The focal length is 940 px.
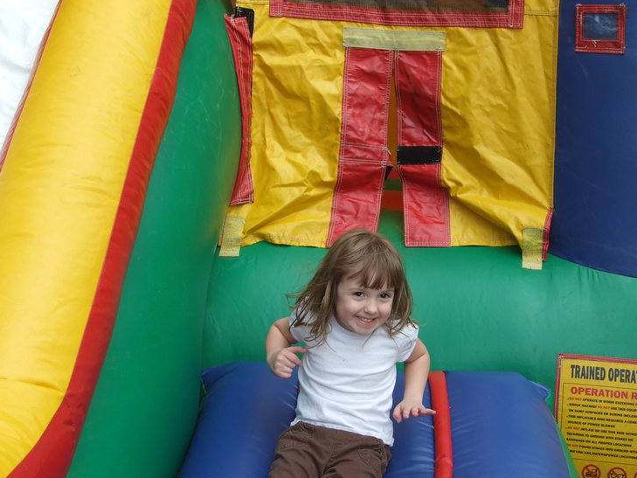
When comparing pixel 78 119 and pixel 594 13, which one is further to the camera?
pixel 594 13

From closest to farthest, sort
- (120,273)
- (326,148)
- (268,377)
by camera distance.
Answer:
(120,273)
(268,377)
(326,148)

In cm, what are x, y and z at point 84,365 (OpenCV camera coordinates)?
(-48, 26, 195)

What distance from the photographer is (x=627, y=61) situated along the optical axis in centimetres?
287

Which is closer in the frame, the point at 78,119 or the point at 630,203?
the point at 78,119

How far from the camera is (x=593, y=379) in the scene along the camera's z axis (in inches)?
109

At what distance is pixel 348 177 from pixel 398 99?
0.32 m

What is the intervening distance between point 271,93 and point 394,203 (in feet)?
2.90

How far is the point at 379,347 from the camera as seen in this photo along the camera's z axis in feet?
8.10

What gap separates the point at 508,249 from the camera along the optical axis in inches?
122

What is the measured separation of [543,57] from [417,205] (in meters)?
0.64

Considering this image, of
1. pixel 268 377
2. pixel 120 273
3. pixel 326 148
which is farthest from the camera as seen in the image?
pixel 326 148

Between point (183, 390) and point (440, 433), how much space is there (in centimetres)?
73

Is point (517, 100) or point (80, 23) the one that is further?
point (517, 100)

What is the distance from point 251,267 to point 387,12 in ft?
3.21

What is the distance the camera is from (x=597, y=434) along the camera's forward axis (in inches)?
109

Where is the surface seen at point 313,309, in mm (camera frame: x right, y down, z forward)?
(-13, 187, 2466)

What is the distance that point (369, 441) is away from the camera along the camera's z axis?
2385 millimetres

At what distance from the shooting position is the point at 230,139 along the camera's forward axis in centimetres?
307

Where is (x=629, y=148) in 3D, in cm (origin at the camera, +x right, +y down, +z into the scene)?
(97, -28, 287)

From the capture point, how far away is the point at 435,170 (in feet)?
10.5

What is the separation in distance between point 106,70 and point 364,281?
2.76 feet

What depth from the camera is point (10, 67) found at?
2.63m
